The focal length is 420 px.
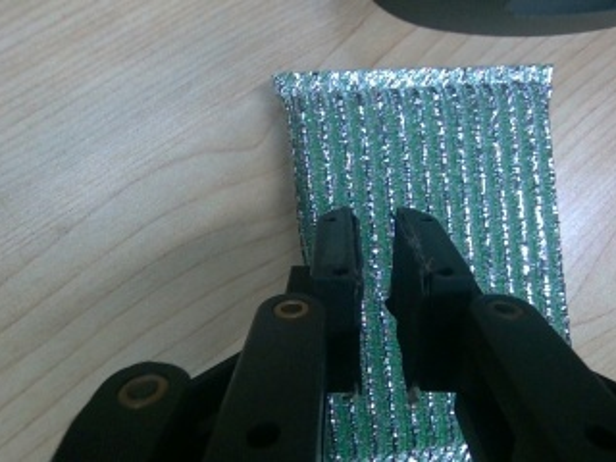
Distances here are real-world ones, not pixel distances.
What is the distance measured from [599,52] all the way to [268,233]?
141 millimetres

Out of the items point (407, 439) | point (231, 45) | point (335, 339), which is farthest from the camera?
point (231, 45)

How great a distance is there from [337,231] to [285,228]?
0.159 ft

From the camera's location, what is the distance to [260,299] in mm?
140

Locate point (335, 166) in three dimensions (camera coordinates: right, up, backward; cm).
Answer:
(0.9, 2.0, -13.2)

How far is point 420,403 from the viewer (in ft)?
0.393

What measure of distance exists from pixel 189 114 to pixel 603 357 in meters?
0.170

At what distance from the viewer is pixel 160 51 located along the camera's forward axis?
0.464 feet

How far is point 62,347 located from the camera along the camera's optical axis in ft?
0.447

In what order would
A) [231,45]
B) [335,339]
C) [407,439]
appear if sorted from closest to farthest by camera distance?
[335,339], [407,439], [231,45]

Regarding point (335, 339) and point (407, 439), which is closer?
point (335, 339)

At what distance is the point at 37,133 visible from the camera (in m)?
0.138

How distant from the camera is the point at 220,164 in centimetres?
14.1

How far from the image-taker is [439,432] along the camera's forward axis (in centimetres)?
11.4

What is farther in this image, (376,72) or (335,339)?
(376,72)

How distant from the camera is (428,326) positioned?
76 mm

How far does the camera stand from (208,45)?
14.2 cm

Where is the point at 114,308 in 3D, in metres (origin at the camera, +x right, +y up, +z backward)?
(-0.062, -0.025, -0.138)

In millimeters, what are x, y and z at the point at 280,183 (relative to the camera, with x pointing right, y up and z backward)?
(-9, 16, -142)

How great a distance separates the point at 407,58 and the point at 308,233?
0.072m

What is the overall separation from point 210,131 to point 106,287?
0.060m

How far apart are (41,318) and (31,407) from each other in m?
0.027

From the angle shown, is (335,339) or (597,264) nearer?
(335,339)
